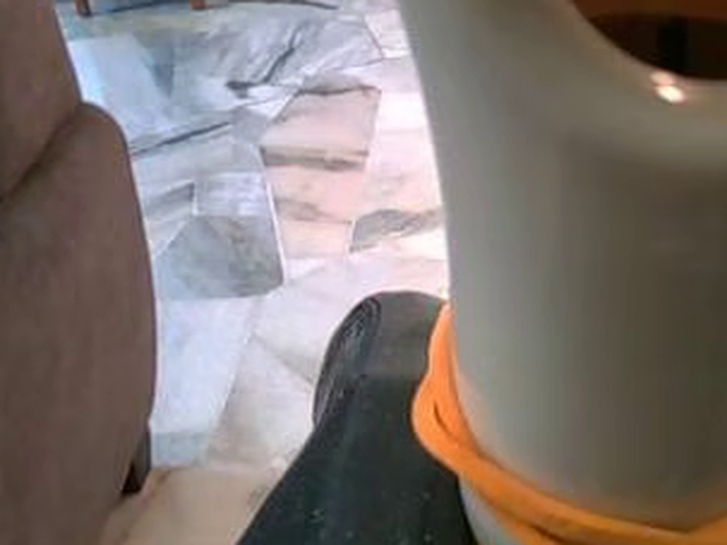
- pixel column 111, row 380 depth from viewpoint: 38 inches
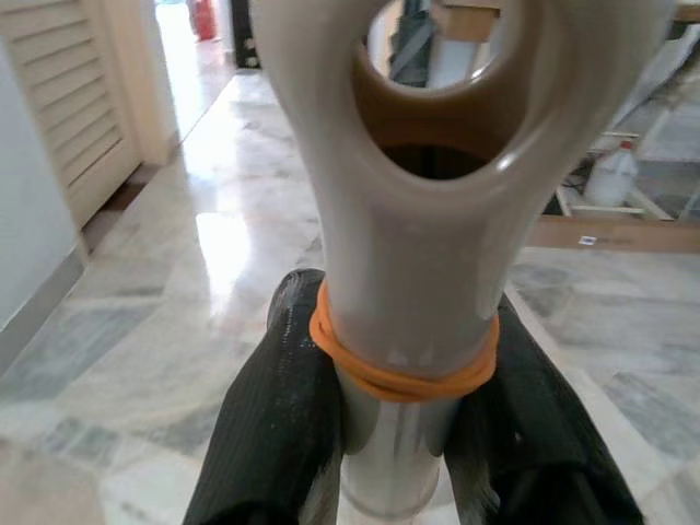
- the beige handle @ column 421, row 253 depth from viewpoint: 2 inches
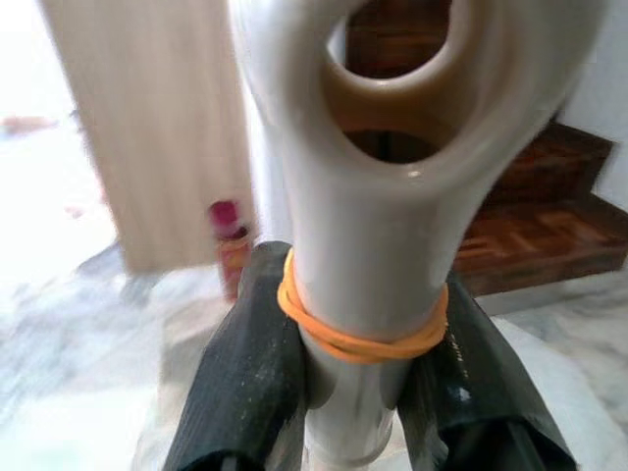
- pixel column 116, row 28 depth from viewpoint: 37 inches
